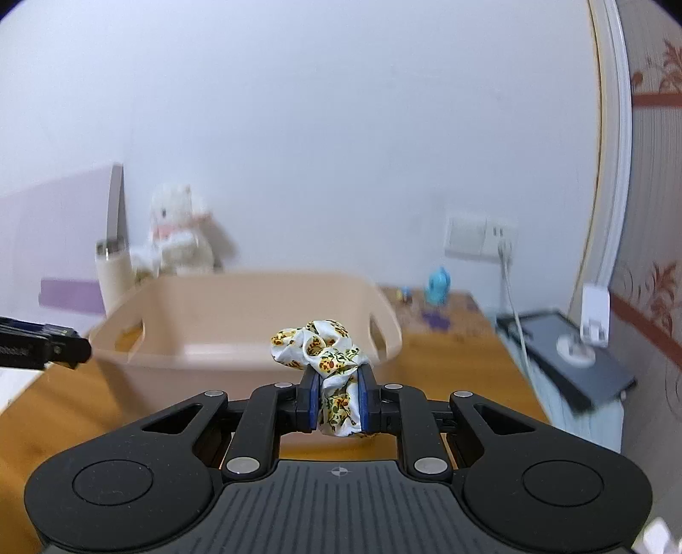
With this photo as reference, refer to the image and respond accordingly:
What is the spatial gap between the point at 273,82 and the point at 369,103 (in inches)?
8.05

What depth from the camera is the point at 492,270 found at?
0.677 meters

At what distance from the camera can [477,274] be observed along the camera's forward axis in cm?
68.3

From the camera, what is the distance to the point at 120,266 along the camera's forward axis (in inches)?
16.66

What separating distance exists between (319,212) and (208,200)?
0.839 feet

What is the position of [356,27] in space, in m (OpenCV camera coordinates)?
(0.038, -0.563, 0.478)

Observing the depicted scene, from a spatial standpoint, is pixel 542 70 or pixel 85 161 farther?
pixel 85 161

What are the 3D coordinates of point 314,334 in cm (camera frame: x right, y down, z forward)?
(-1.1, 1.5, 14.1)

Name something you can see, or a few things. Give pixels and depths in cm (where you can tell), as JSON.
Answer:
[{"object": "basket", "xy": [239, 315], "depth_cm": 42.7}, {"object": "blue figurine", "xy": [439, 286], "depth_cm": 61.1}, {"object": "floral fabric scrunchie", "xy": [326, 352], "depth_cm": 13.3}, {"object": "cable", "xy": [503, 247]}]

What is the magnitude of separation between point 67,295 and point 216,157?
583mm

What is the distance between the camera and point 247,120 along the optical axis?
0.577 metres

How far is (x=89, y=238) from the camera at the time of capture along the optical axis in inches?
24.35

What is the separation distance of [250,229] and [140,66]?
1.759 ft

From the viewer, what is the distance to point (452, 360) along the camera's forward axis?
1.480ft

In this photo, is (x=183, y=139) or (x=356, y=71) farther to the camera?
(x=183, y=139)

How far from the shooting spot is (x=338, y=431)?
0.120 meters

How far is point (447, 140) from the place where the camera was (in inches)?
22.50
